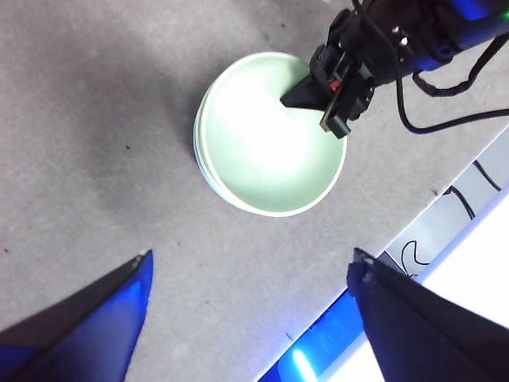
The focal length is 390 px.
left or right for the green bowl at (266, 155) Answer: Right
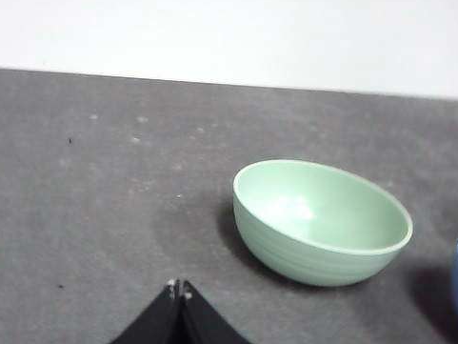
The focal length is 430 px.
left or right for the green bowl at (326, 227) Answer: Right
